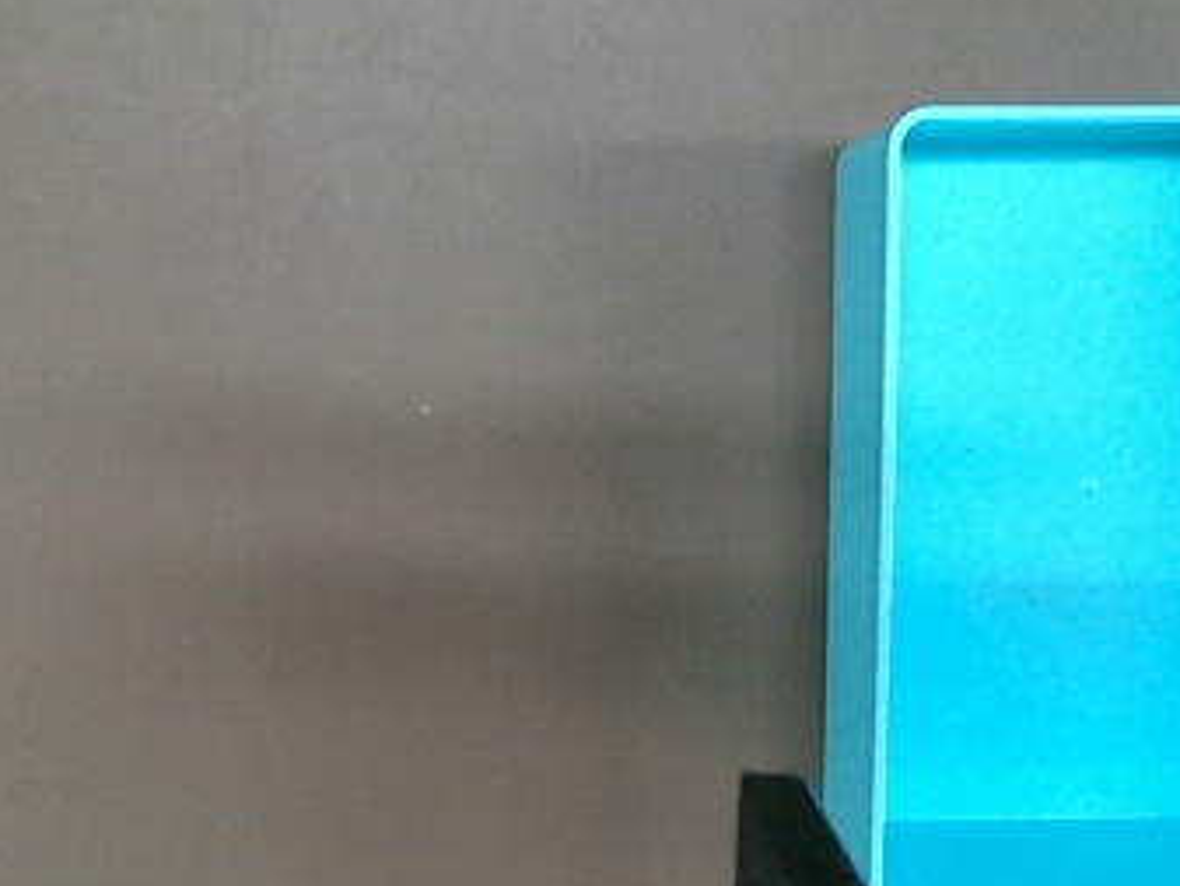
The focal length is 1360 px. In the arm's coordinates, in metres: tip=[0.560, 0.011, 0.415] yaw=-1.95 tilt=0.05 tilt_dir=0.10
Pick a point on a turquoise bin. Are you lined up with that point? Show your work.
Turquoise bin: at (863, 516)
Going straight down, the gripper lands at: (431, 382)
Gap right in the image ≈ 0.164 m
Gap up in the image ≈ -0.044 m
Image right, in the arm's axes = (cos(yaw), sin(yaw)) = (cos(-1.95), sin(-1.95)) = (-0.370, -0.929)
Image up, in the arm's axes = (-sin(yaw), cos(yaw)) = (0.929, -0.370)
Move = gap right · image right + gap up · image up = 0.164 · (-0.370, -0.929) + (-0.044) · (0.929, -0.370) = (-0.102, -0.136) m
Target = tip + move = (0.560, 0.011) + (-0.102, -0.136) = (0.458, -0.125) m
Length of the move = √((-0.102)² + (-0.136)²) = 0.170 m
Lined up (within 0.02 m)? 0.170 ≥ 0.02, so no
